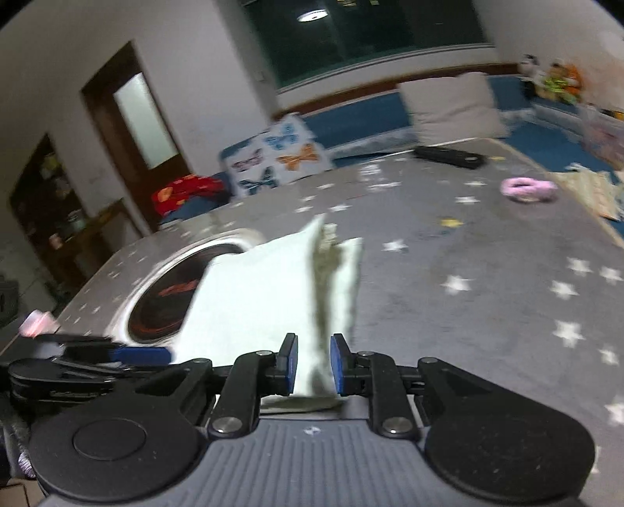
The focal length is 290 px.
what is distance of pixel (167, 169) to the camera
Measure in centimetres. The depth is 244.6 cm.
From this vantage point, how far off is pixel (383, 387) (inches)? Maybe 2.8 in.
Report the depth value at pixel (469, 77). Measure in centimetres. I'd estimate 126.8 cm.
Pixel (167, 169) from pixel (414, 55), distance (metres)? I'd say 2.472 m.
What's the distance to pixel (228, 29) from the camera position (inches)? Maybe 59.6 in.
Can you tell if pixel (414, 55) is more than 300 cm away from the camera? No.
